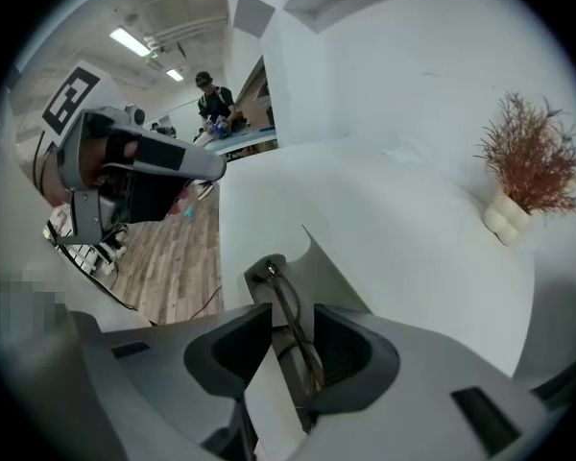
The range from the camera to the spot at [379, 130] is 16.9 in.
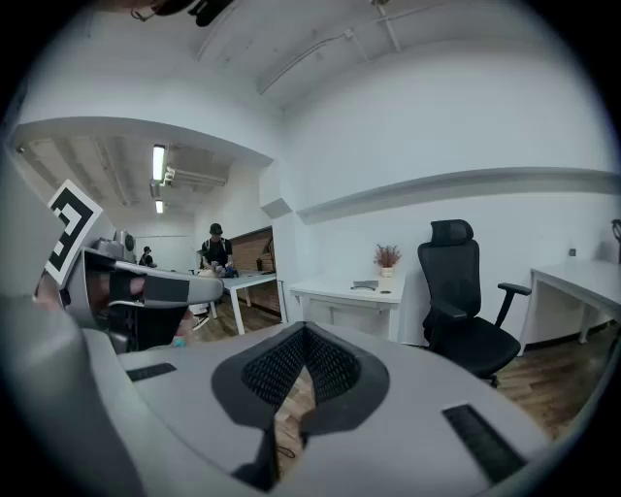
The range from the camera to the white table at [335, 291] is 35.1 in.
